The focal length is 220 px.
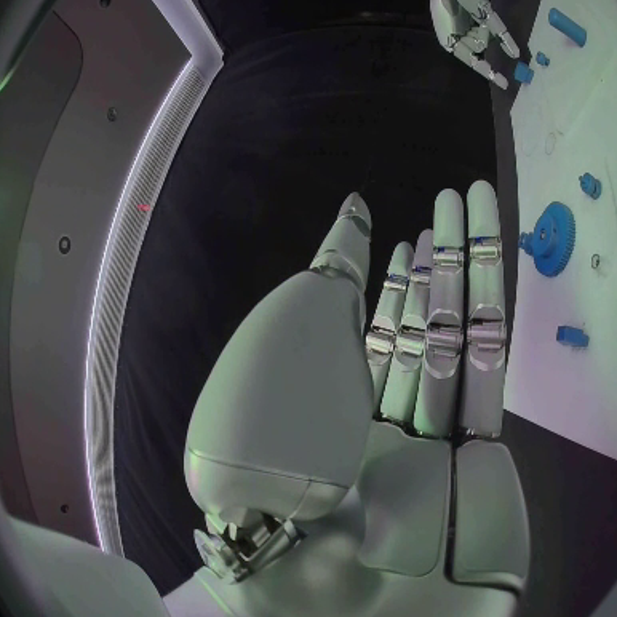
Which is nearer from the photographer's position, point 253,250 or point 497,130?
point 497,130

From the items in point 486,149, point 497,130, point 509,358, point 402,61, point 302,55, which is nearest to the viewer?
point 509,358

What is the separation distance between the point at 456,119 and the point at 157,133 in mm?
1544

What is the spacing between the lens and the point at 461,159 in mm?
488

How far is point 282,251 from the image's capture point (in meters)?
0.675

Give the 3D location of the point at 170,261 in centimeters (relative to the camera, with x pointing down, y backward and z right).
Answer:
(-16.7, -91.3, -65.5)

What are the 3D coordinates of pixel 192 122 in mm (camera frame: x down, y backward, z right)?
(-899, -1060, -750)

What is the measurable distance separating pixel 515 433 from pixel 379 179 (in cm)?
60.2

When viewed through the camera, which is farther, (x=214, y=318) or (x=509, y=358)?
(x=214, y=318)

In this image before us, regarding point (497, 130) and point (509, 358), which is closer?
point (509, 358)

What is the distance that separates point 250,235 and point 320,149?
342 mm

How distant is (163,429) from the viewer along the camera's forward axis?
809 millimetres

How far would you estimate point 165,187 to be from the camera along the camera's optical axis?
104.6 cm

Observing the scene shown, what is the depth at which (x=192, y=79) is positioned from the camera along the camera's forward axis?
3.327 ft

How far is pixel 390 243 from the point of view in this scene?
551mm

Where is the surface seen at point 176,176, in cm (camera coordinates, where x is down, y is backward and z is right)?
(-56.6, -101.1, -75.0)

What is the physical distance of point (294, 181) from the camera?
2.268 feet

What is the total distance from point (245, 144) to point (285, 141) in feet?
0.689

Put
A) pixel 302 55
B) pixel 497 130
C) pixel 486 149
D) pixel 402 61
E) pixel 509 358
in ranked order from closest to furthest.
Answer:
pixel 509 358 → pixel 497 130 → pixel 486 149 → pixel 402 61 → pixel 302 55

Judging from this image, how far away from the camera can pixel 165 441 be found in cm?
79.8

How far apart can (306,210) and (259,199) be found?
0.651 ft

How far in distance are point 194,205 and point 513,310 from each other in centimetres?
111.8

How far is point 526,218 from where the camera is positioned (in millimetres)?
181
